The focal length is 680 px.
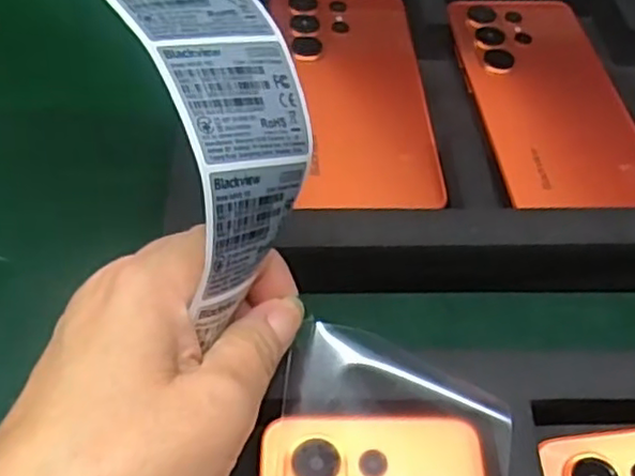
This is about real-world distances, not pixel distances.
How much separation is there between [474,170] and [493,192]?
15 millimetres

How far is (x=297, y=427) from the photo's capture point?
9.26 inches

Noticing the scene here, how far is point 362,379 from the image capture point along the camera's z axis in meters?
0.22

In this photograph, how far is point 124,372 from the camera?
0.17 metres

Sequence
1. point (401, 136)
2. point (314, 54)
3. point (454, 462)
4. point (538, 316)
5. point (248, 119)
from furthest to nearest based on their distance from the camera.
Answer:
point (314, 54) → point (401, 136) → point (538, 316) → point (454, 462) → point (248, 119)

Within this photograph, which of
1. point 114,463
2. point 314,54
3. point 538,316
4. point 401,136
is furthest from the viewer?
point 314,54

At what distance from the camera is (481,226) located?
0.917 feet

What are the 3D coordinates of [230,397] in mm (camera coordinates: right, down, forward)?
(-22, 40, 173)

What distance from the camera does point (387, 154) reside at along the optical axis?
319mm

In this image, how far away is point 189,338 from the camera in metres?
0.18

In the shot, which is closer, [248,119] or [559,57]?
[248,119]

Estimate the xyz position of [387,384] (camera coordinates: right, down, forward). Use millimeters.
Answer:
(23, 47, 218)

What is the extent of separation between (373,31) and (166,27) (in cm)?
21.1

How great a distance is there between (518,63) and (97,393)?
0.29 m

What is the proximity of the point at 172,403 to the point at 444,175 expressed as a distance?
0.19 meters

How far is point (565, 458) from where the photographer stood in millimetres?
234

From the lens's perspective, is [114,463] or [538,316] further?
[538,316]

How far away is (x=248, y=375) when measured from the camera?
0.602 feet

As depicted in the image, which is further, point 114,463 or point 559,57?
point 559,57

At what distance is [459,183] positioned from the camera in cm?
30.9

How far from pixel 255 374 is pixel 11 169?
0.20 metres

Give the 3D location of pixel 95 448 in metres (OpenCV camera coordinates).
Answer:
(-0.050, 0.048, 0.156)
